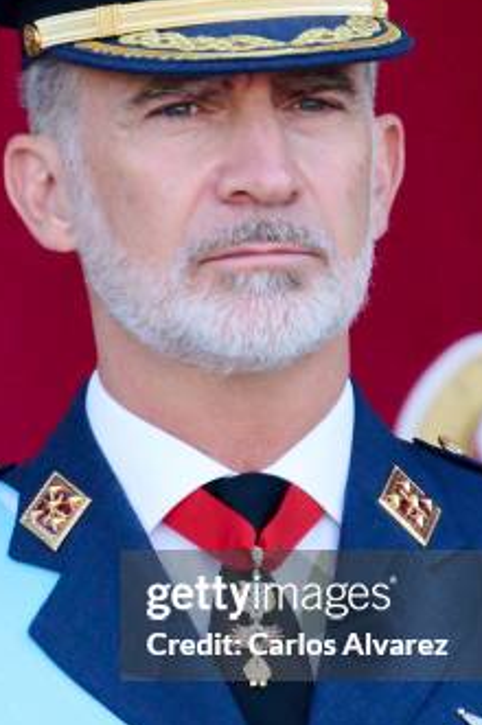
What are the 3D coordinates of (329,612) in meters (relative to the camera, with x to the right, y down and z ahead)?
(0.08, 0.22, 6.29)

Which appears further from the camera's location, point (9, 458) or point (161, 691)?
point (9, 458)

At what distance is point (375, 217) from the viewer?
253 inches

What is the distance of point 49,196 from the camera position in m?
6.50

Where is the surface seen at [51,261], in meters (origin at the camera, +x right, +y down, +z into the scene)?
(-0.22, -0.12, 8.09)

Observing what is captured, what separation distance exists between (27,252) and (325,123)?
188cm

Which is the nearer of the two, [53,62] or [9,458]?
[53,62]

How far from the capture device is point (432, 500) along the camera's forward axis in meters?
6.58

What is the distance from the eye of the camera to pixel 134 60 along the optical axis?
6.14 metres

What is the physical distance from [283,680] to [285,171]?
1.56ft

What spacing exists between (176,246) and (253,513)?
0.31 meters

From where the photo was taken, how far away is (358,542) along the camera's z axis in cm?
636

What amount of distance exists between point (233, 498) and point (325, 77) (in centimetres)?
39

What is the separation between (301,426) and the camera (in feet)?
20.9

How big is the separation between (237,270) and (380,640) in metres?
0.42

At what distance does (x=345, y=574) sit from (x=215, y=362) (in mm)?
279

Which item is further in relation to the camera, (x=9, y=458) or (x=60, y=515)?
(x=9, y=458)

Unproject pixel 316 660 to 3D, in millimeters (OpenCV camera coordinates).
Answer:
(67, 263, 6253)

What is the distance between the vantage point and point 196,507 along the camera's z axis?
249 inches

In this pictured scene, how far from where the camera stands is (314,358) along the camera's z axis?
6.29 m

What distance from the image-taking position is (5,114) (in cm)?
802
